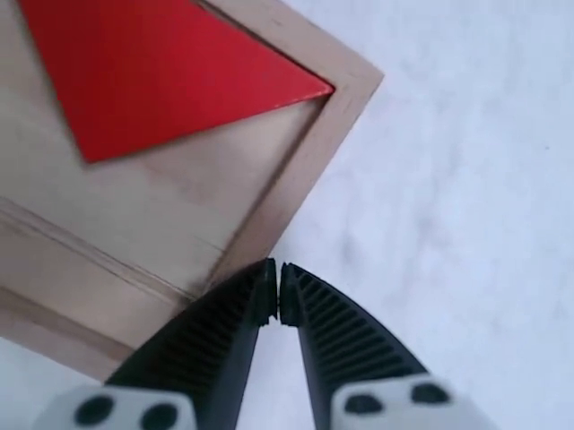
<question>How far into the scene is the spot at (414, 283), counting from the camera?</question>
<answer>5.2 inches.</answer>
<question>Let me know the depth of the spot at (254, 170).</question>
<answer>Depth: 4.7 inches.</answer>
<question>the depth at the spot at (26, 164)?</question>
<answer>4.6 inches from the camera.</answer>
<question>how far away is the spot at (176, 324) from the camera in this shot</question>
<answer>Approximately 3.8 inches.</answer>
<question>Roughly how far is the spot at (176, 324) from the spot at (26, 164) in the actual scene?</question>
<answer>It comes to 2.6 inches.</answer>
<question>Could you estimate how far the spot at (312, 55) is from the camera?</question>
<answer>The spot at (312, 55) sits about 4.4 inches away.</answer>
